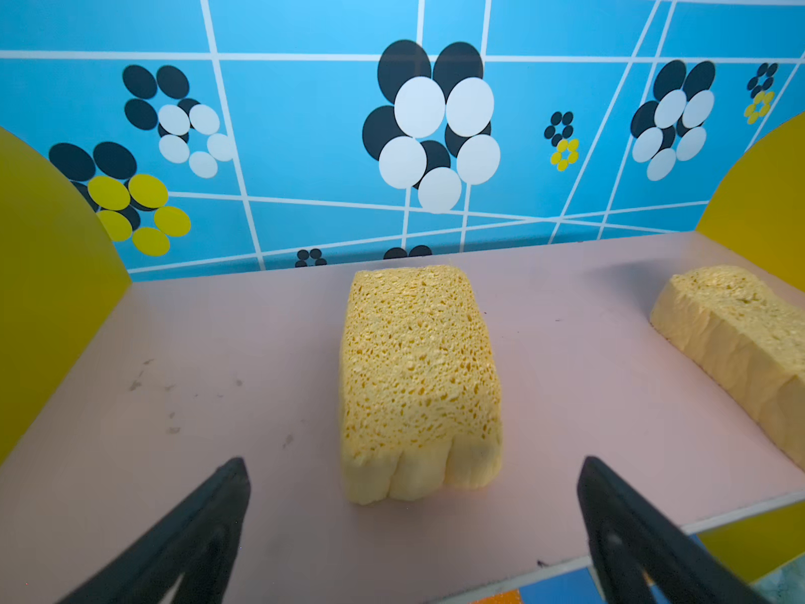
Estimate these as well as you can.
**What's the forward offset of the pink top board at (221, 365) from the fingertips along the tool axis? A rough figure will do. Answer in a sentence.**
The forward distance from the fingertips along the gripper's axis to the pink top board at (221, 365) is 0.09 m.

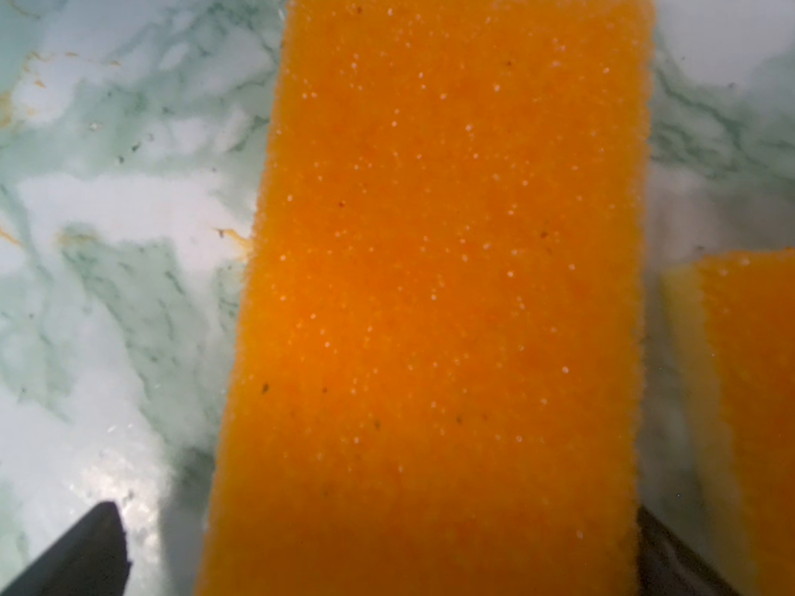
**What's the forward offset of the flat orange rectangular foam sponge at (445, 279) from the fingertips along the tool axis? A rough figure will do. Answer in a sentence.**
The forward distance from the fingertips along the gripper's axis to the flat orange rectangular foam sponge at (445, 279) is 0.02 m.

